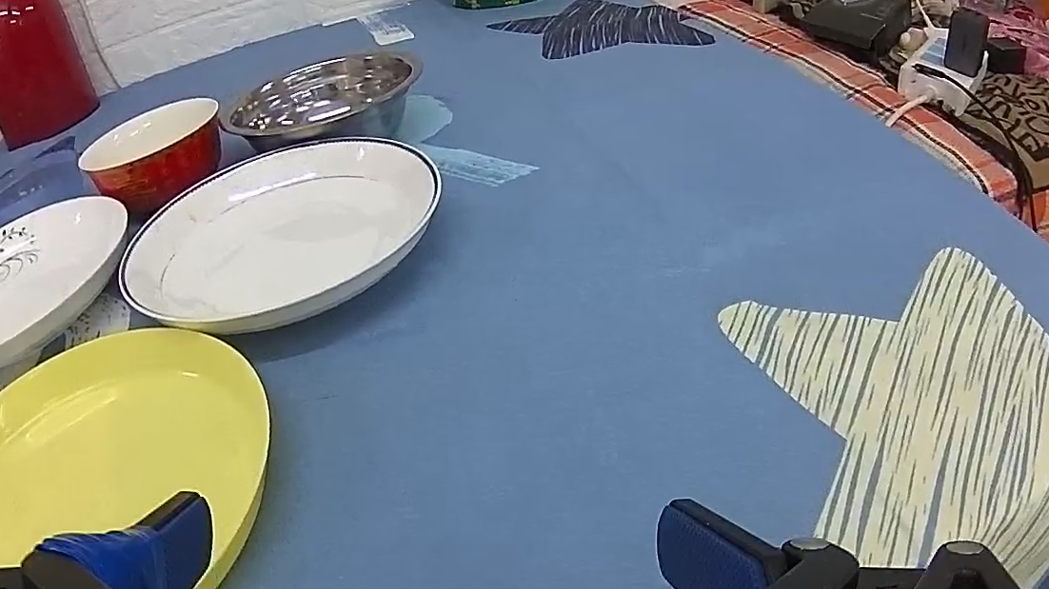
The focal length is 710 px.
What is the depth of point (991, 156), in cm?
48.6
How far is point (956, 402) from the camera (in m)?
0.215
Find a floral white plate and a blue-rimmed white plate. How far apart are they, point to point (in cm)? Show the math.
Floral white plate: at (10, 288), depth ~ 42.0 cm
Blue-rimmed white plate: at (282, 236), depth ~ 39.0 cm
Gap in the image plane ~ 20.6 cm
Depth gap = 42.0 - 39.0 = 3.0 cm
Distance = sqrt(gap in the image plane**2 + depth gap**2) = sqrt(20.6**2 + 3.0**2) = 20.8 cm
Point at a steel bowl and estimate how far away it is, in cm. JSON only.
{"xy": [325, 93], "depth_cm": 50.0}
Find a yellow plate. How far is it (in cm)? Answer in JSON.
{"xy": [91, 441], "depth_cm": 28.9}
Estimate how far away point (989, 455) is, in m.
0.194
